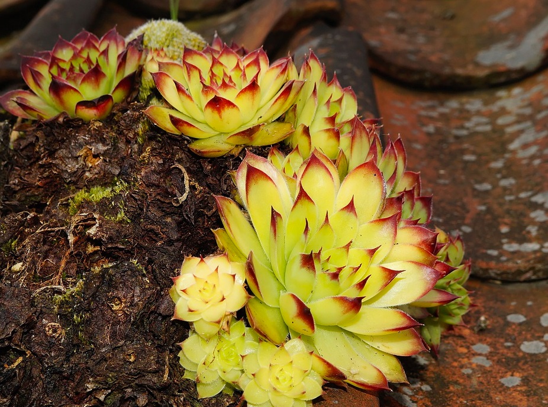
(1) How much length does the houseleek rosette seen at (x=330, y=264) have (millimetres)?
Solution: I make the houseleek rosette seen at (x=330, y=264) about 87 millimeters.
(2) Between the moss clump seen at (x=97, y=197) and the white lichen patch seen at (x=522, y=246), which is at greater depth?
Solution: The white lichen patch, by depth.
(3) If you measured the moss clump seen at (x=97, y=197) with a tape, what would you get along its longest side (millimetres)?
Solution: Approximately 20 millimeters.
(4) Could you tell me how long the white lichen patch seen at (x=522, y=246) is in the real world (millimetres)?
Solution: I'd put the white lichen patch seen at (x=522, y=246) at 17 millimeters.
